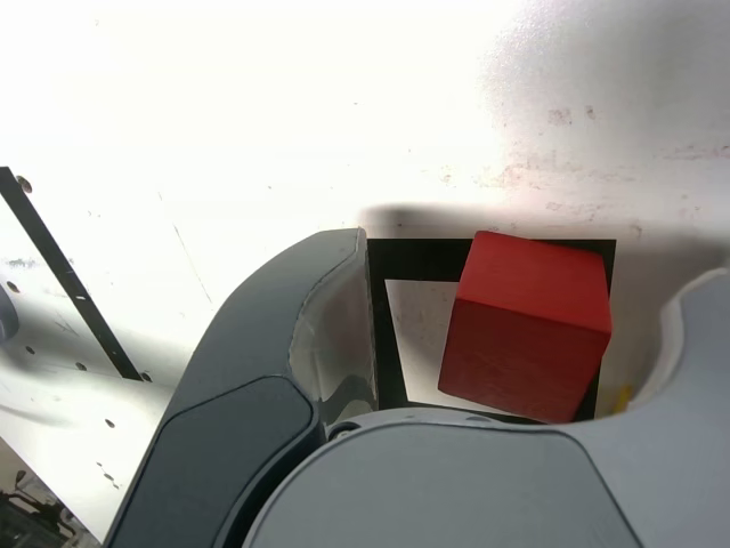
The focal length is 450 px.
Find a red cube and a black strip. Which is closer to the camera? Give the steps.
Red cube: pixel (528, 337), depth ≈ 11.7 cm
Black strip: pixel (80, 301), depth ≈ 26.8 cm
Comparison: 11.7 < 26.8
Closer: red cube
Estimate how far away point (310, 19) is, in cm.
13.3
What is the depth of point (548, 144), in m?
0.129
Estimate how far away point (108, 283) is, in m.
0.246
